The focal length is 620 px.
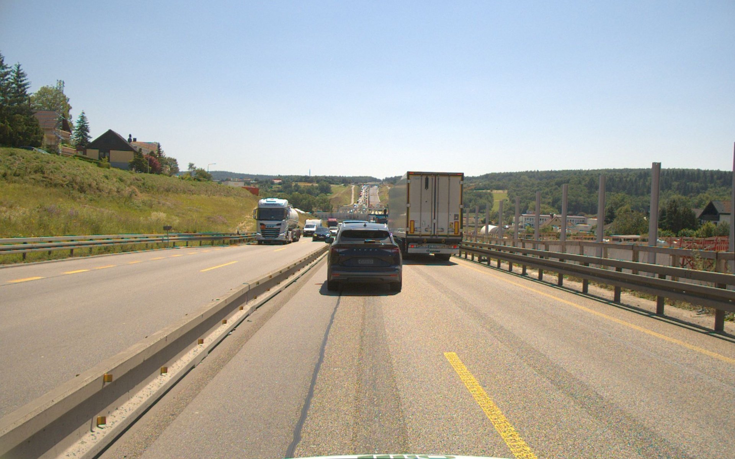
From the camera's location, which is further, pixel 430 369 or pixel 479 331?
pixel 479 331

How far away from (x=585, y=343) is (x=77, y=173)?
81270 mm

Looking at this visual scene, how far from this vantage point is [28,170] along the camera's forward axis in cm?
7224

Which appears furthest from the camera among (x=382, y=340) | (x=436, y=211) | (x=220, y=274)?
(x=436, y=211)

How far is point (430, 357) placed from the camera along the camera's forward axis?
746 centimetres

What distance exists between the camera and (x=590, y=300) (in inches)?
550

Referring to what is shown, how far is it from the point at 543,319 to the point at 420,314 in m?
2.14

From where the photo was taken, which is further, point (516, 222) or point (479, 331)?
point (516, 222)

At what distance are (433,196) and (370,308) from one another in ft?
54.2

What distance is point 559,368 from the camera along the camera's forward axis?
6947 millimetres

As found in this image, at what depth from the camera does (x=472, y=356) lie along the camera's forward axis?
24.8 ft

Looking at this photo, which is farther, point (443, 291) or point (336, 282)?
point (443, 291)

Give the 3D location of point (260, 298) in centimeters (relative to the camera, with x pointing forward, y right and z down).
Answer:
(1213, -221, 136)

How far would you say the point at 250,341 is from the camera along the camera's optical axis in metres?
8.29

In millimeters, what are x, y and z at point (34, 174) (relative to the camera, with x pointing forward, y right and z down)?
(72298, -39698, -5662)

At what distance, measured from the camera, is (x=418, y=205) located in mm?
27812

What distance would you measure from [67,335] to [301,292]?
659 centimetres

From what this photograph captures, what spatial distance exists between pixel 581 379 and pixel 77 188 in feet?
259

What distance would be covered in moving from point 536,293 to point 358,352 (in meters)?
8.74

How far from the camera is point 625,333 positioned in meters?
9.36

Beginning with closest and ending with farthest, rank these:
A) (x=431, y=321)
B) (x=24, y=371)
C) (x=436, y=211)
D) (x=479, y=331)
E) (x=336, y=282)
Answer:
(x=24, y=371) < (x=479, y=331) < (x=431, y=321) < (x=336, y=282) < (x=436, y=211)

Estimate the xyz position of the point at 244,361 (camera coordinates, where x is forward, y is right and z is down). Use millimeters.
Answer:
(6983, -1454, 1466)

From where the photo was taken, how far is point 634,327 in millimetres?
10033
